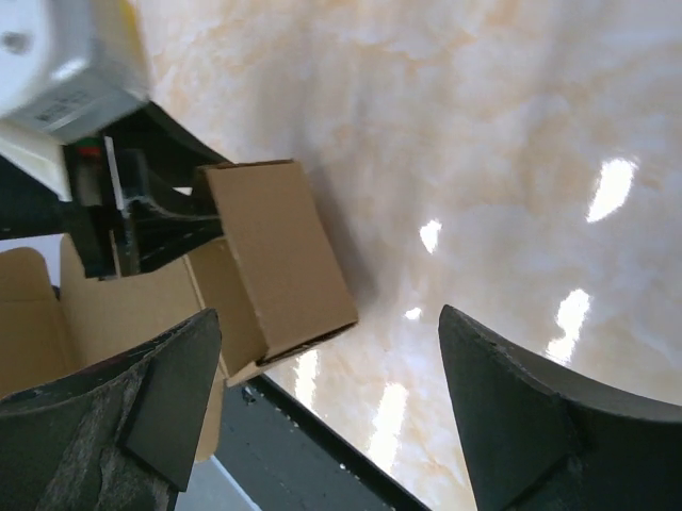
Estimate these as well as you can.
Measured against the claw, the box at column 271, row 277 lies left.
Looking through the camera, the box at column 271, row 277 is about 219 millimeters away.
